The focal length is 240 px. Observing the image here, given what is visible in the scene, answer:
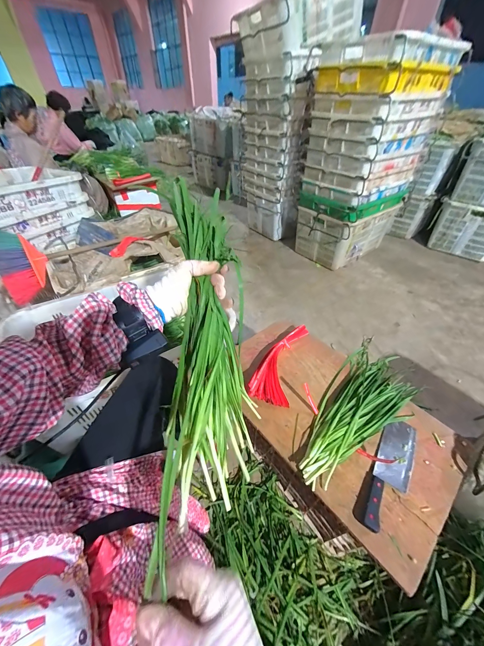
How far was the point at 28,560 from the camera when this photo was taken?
0.215m

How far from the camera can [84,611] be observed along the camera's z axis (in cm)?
22.7

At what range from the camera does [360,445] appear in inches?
22.28

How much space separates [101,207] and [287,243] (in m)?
1.499

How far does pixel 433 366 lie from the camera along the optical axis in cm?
112.8

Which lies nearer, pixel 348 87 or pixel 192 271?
pixel 192 271

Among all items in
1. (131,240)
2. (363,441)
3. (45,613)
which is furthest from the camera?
(131,240)

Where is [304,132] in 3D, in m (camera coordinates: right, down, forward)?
(0.367, -1.116, 1.434)

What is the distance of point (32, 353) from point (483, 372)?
1594 millimetres

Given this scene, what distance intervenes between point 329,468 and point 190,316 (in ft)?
1.452

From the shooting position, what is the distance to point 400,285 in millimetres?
1639

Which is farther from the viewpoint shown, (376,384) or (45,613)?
(376,384)

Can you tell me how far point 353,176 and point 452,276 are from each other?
107.1 cm

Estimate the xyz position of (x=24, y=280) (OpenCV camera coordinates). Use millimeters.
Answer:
(-911, -177, 1026)

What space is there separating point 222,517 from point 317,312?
106.0 cm

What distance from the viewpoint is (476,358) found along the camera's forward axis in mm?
1173

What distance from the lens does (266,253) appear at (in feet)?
6.463

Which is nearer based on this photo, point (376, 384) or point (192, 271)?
point (192, 271)

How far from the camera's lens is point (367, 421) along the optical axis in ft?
1.990

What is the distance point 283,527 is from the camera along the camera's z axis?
68.0cm

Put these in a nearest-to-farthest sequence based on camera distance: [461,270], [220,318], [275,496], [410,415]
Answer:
[220,318] < [410,415] < [275,496] < [461,270]

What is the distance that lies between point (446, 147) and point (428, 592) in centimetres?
233.5

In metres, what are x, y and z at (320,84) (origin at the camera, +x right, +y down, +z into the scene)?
(0.399, -1.208, 1.241)
